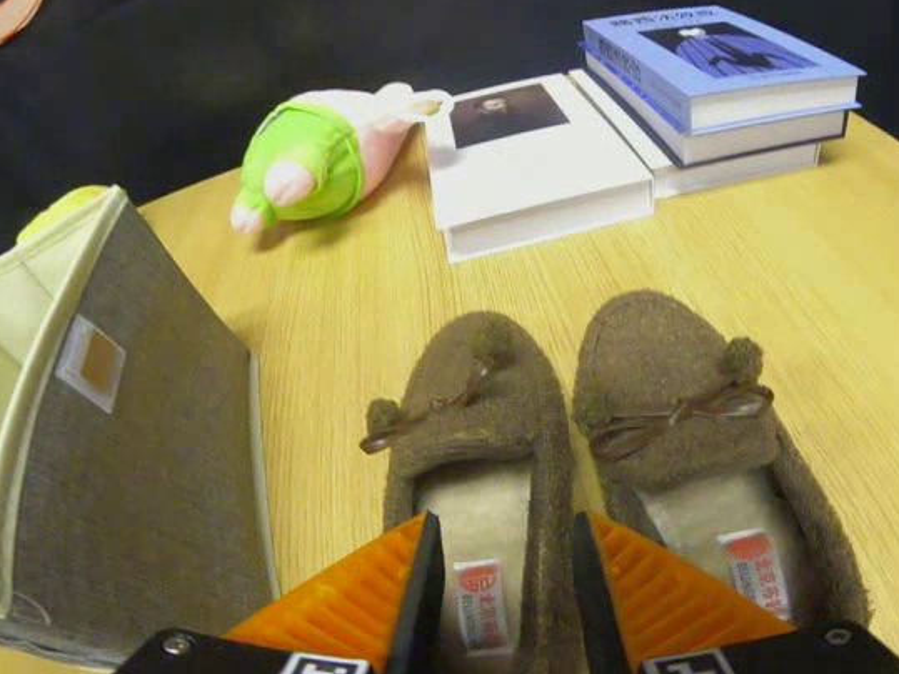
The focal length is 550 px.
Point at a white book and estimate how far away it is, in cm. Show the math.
Location: (534, 171)
Edges: (430, 185), (621, 139)
Size in the image = sqrt((621 - 430)^2 + (185 - 139)^2) = 196 px
Physical size: about 15.6 cm
Distance from the camera = focal length * physical size / size in the image = 550 * 15.6 / 196 = 43.8 cm
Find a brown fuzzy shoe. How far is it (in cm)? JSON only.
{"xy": [704, 476], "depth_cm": 17.3}
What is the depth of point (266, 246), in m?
0.468
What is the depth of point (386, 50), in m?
0.646
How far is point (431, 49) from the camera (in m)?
0.656
